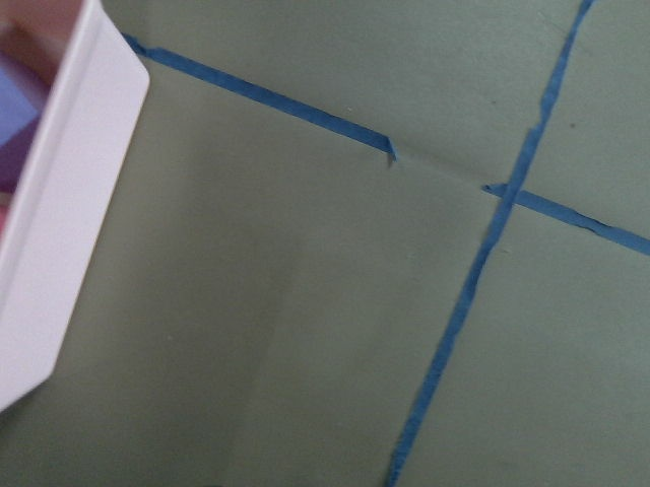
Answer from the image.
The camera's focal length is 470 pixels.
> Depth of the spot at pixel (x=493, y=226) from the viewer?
316 mm
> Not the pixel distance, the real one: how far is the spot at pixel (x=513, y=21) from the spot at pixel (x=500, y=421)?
270 mm
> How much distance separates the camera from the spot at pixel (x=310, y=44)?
315 mm
